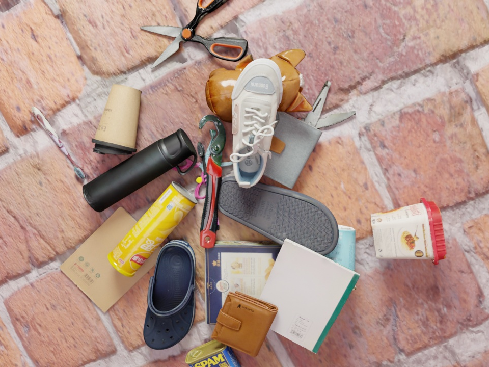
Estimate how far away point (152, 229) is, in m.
0.943
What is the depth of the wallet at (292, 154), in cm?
93.3
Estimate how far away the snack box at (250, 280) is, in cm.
99.6
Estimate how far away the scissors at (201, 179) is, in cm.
98.4
